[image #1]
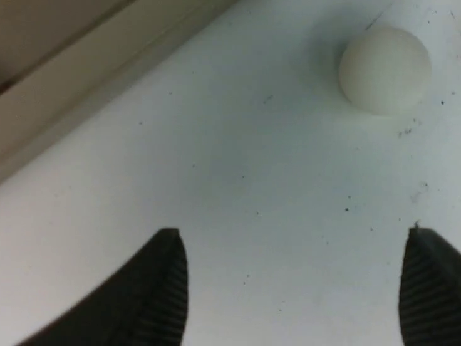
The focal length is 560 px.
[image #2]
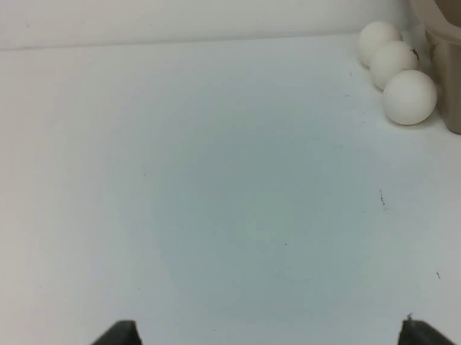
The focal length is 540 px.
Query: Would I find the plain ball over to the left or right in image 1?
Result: right
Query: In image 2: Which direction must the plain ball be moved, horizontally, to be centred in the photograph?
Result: left
